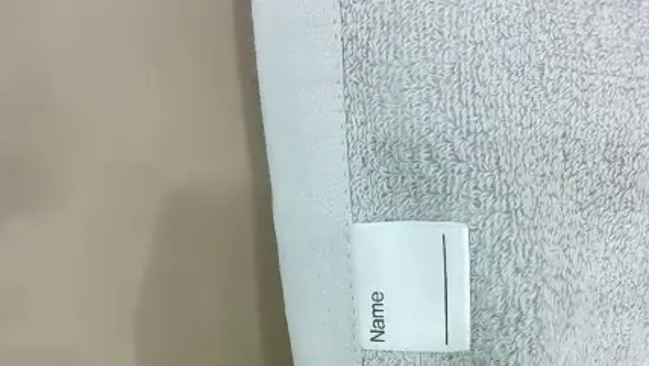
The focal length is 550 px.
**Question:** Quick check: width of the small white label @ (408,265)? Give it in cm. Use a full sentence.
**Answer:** To fit around the small white label @ (408,265), the fingers should spread 2.7 cm.

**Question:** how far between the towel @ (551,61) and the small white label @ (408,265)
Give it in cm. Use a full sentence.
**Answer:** The direct distance between the towel @ (551,61) and the small white label @ (408,265) works out to 5.8 cm.

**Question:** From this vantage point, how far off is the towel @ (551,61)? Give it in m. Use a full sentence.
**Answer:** The distance from the camera to the towel @ (551,61) is 0.112 m.

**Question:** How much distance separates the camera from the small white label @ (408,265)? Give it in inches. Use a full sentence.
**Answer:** The small white label @ (408,265) is at a depth of 5.0 in.

